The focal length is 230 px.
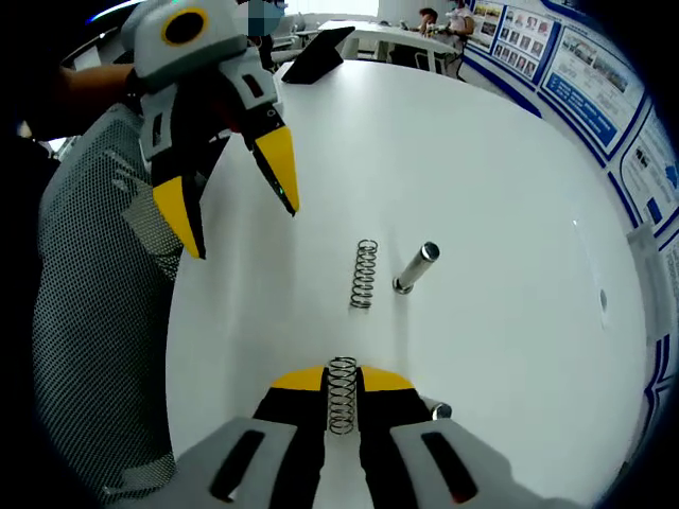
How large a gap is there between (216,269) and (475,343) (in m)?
0.228

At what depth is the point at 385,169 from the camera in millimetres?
227

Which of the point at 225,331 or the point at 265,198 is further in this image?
the point at 265,198

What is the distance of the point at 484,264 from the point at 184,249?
29.1 cm

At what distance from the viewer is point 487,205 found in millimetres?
217

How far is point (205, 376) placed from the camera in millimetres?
133

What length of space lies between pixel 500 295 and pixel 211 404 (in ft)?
0.872

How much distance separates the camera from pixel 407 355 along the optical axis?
0.150 metres

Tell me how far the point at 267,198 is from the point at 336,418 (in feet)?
0.653

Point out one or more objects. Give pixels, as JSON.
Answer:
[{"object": "spring", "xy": [341, 392]}]

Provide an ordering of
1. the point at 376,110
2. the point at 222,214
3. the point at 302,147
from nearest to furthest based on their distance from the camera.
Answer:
the point at 222,214 → the point at 302,147 → the point at 376,110

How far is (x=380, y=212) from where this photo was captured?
0.201 m

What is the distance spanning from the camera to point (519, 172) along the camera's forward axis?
0.259 meters

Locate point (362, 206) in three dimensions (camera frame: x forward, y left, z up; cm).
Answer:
(20.3, -1.7, 5.2)

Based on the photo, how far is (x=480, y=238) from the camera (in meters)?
0.197

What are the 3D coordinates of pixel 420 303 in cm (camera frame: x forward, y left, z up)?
(16.7, -6.0, -3.3)

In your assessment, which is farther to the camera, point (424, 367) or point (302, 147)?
point (302, 147)

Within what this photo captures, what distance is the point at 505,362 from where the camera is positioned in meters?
0.145
